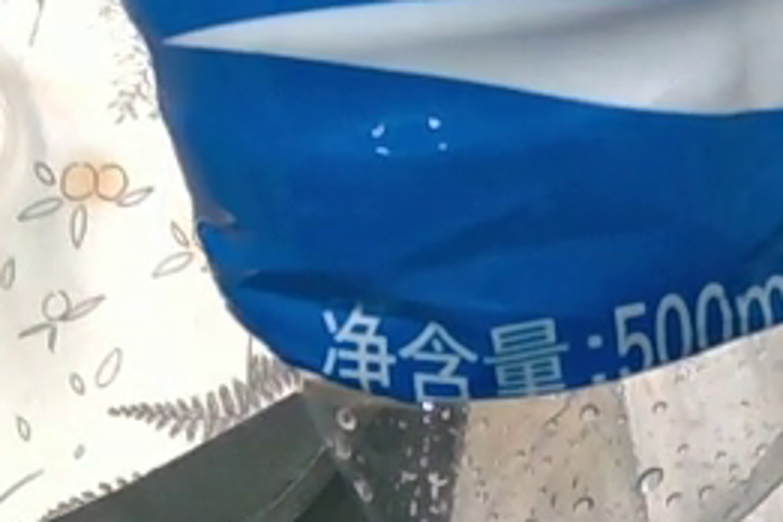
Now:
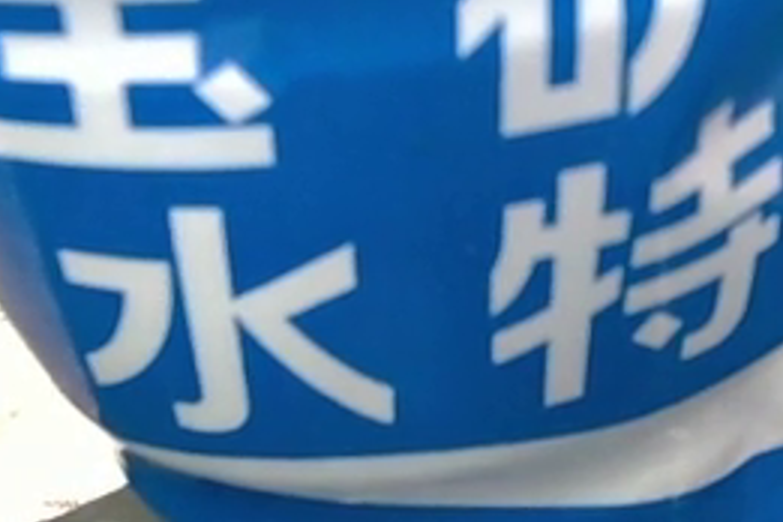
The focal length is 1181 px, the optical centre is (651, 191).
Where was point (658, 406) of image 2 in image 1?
moved
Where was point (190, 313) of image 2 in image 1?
moved
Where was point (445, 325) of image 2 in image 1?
moved
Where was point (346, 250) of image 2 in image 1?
moved
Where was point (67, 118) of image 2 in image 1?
moved
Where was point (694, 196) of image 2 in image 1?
moved
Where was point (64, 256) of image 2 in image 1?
moved
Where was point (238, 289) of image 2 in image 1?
moved
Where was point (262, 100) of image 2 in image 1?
moved
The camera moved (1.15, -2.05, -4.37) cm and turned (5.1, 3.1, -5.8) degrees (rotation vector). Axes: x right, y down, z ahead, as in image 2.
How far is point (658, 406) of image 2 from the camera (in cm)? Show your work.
Match in image 1: it moved, so can't triangulate
Depth by eye: about 6.3 cm
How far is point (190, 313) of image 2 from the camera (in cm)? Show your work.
Match in image 1: it moved, so can't triangulate
Depth by eye: about 5.6 cm
